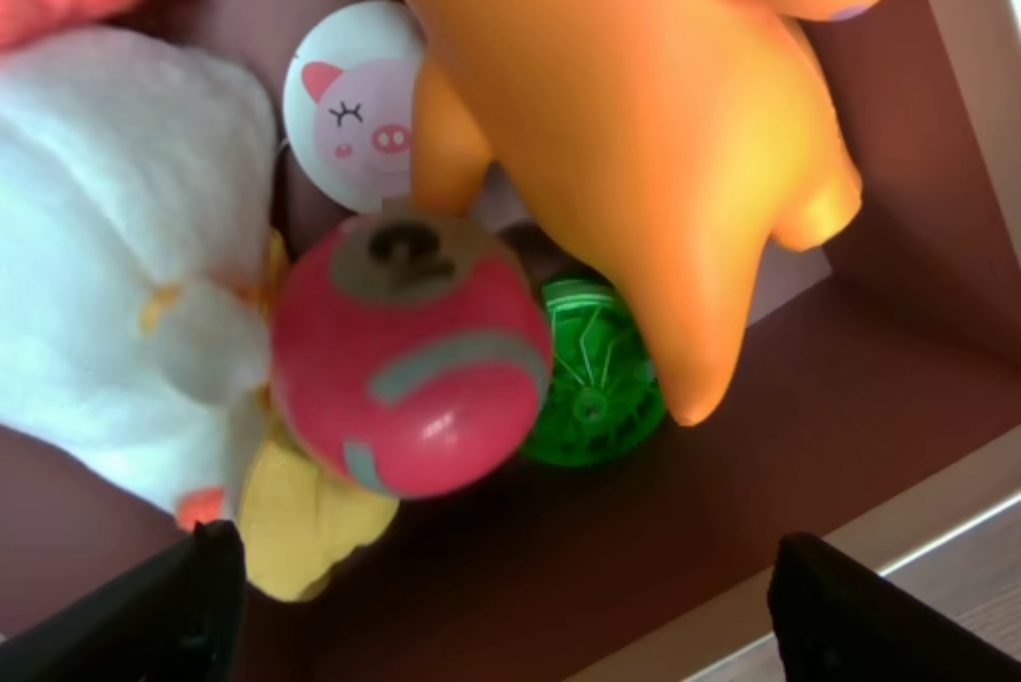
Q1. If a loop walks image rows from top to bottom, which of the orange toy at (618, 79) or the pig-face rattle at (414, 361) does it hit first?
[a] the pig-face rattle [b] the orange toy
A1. b

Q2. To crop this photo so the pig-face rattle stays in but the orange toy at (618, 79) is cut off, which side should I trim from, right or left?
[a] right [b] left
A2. a

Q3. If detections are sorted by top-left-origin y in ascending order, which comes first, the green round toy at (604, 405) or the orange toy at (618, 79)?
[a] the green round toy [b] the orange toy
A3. b

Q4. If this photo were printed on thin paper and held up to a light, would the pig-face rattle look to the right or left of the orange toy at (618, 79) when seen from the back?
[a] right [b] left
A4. a

